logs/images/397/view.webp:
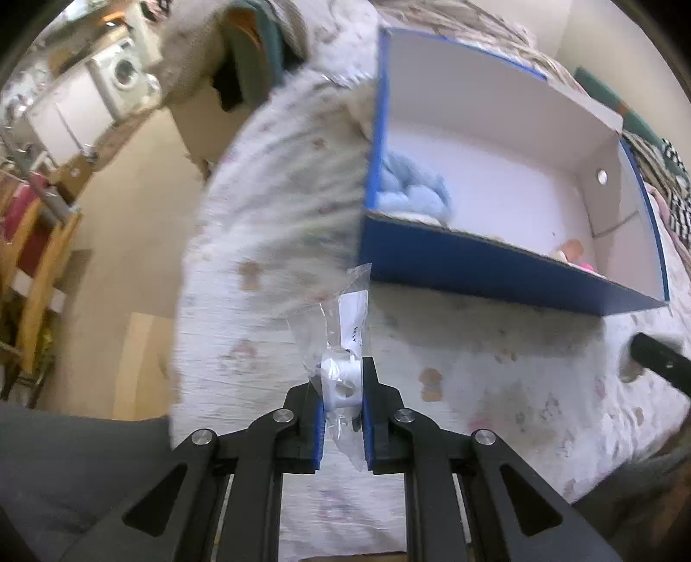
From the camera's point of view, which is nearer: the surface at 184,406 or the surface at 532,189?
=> surface at 184,406
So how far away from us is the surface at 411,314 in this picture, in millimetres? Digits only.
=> 216
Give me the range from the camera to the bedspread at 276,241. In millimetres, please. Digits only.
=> 236
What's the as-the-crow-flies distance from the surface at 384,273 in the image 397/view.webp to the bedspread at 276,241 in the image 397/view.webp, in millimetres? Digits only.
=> 104
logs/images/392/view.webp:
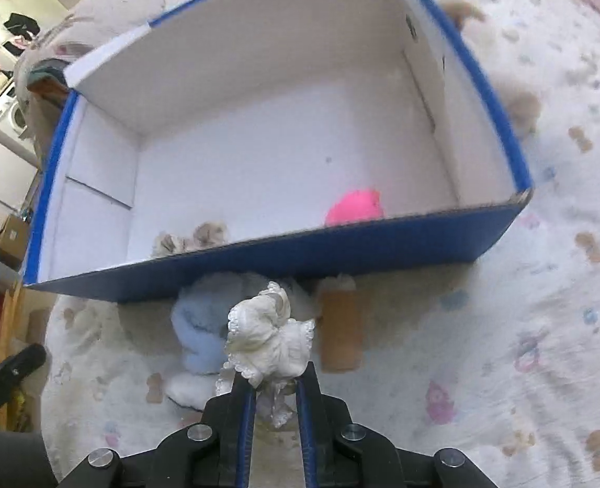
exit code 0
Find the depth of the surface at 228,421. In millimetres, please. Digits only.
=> 75
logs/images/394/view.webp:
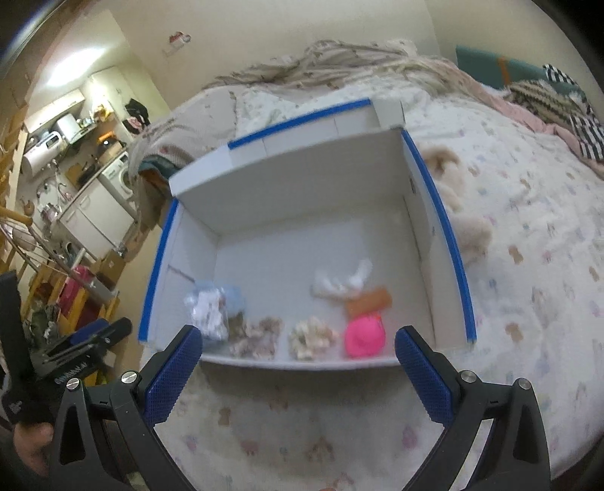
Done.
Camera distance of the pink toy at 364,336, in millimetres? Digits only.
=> 223
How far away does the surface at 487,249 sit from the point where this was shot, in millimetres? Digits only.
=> 242
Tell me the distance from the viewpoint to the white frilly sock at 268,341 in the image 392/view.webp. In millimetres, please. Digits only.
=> 103
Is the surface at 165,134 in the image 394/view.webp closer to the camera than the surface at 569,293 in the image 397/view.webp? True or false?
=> false
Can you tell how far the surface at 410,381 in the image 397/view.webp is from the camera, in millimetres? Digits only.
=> 195
